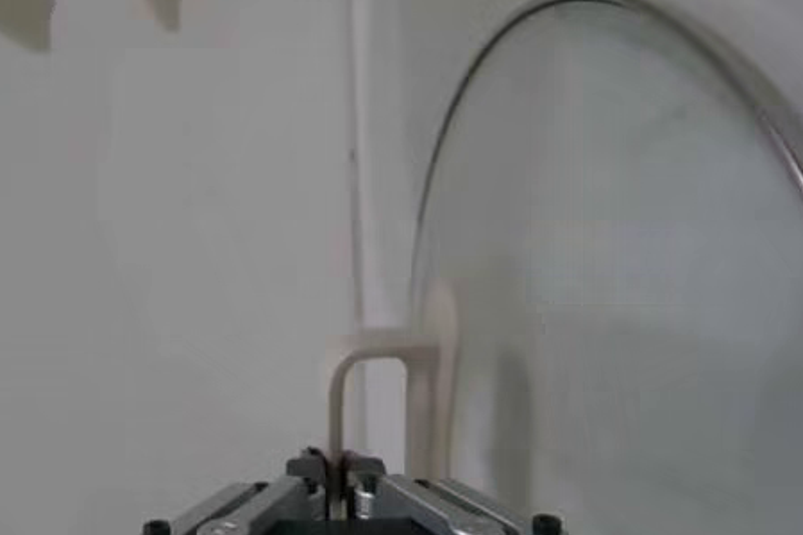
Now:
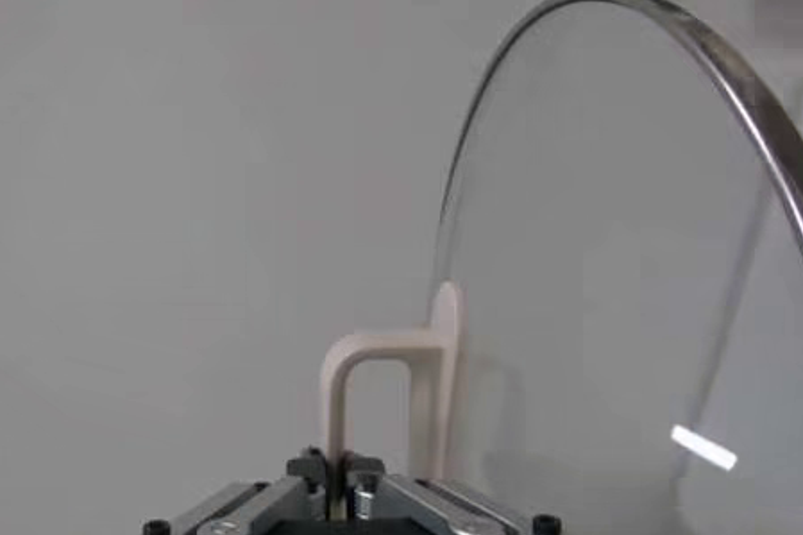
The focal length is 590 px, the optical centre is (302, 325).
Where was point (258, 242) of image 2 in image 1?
out of view
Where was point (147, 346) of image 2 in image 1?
out of view
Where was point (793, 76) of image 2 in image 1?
[339, 98]
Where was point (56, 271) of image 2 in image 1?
out of view
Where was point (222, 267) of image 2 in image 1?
out of view
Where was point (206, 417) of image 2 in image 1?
out of view
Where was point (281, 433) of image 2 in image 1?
out of view
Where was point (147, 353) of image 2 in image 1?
out of view
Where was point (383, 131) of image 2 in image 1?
out of view
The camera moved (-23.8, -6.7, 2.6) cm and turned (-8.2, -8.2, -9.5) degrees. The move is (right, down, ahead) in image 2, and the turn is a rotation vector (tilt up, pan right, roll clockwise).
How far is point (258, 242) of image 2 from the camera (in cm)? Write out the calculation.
Match in image 1: out of view, so can't triangulate
Estimated depth ~ 53.1 cm
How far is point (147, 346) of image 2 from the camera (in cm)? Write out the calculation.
Match in image 1: out of view, so can't triangulate
Estimated depth ~ 57.3 cm
